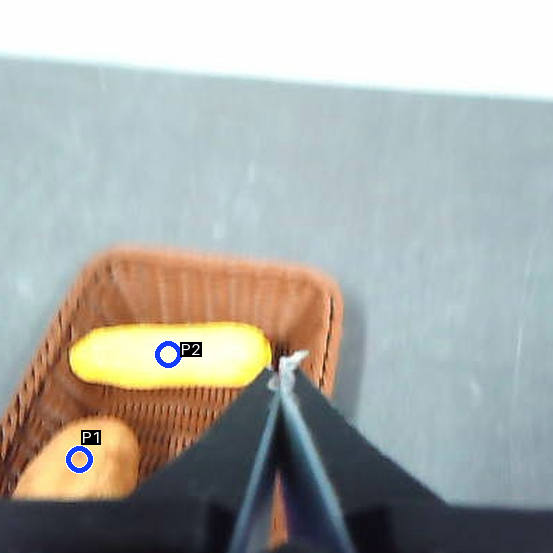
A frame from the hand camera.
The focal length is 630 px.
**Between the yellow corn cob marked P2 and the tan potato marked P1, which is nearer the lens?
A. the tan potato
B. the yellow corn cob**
A

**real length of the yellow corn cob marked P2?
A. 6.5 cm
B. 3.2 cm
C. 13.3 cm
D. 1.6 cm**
C

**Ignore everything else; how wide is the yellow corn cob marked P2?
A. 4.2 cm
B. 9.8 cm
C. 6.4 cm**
A

